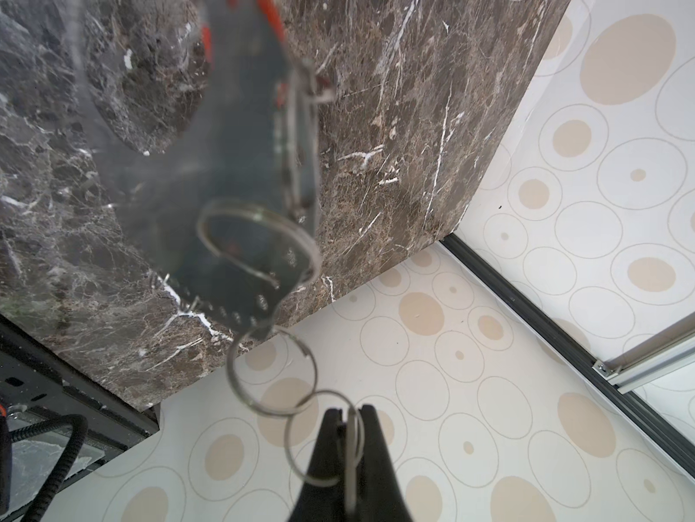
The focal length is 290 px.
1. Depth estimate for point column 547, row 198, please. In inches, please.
22.5 in
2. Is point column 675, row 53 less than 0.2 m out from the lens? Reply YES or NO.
NO
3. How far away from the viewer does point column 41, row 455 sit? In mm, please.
341 mm
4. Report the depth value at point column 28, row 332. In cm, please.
24.3 cm
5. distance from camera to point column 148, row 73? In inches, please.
7.3 in
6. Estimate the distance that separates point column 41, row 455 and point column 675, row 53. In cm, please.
91.9 cm
